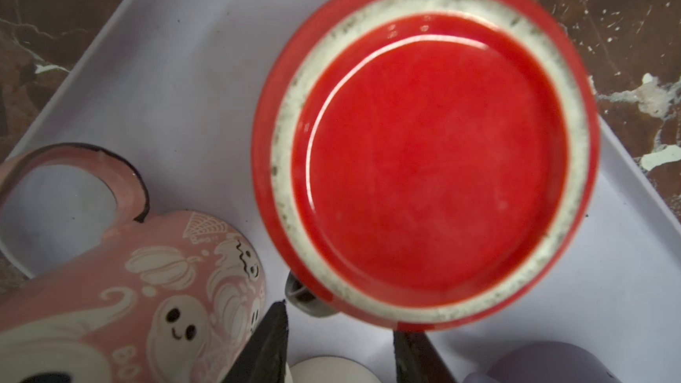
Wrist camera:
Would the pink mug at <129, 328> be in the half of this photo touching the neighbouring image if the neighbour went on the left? yes
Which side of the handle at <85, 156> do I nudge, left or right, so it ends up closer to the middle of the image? left
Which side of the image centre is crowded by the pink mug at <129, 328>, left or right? left
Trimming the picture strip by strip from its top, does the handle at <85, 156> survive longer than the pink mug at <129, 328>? no
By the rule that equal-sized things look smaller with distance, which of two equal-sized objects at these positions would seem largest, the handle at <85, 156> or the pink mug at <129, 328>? the pink mug
